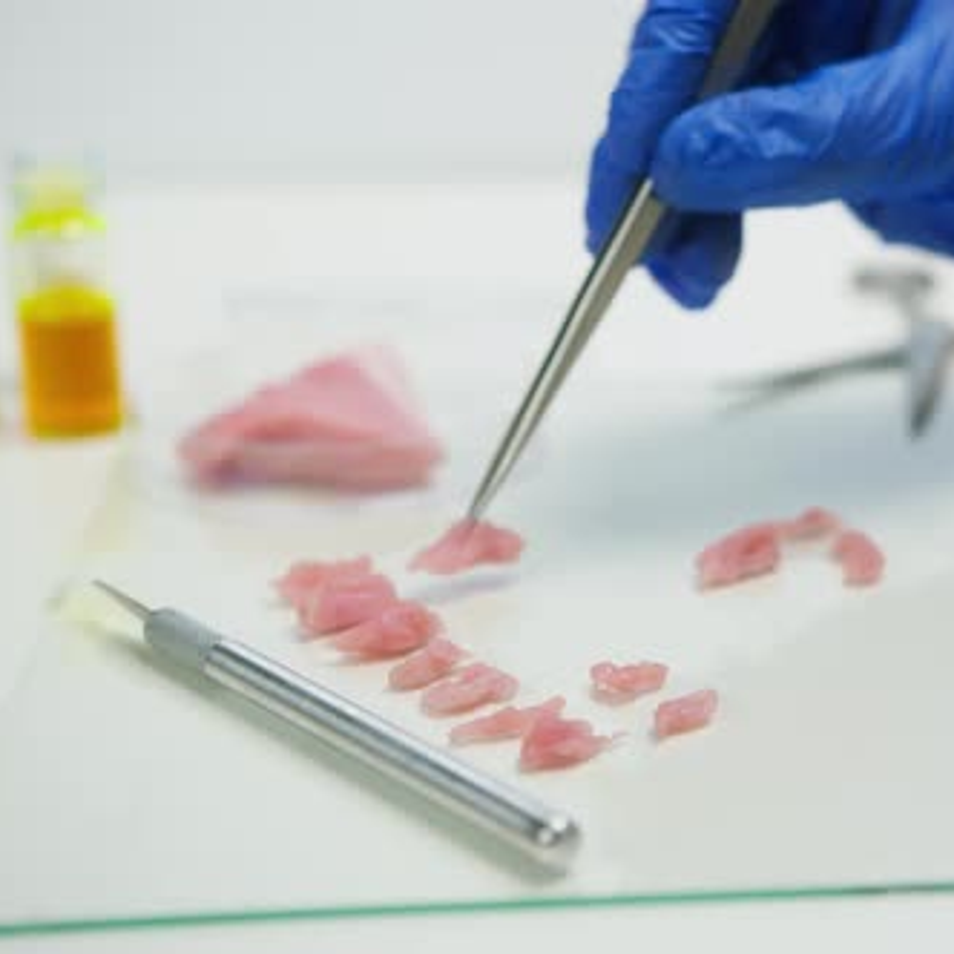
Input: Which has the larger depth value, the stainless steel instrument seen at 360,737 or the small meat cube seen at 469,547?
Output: the small meat cube
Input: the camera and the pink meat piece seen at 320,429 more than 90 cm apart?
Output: no
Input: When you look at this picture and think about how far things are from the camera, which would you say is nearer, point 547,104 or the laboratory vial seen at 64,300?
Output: the laboratory vial seen at 64,300
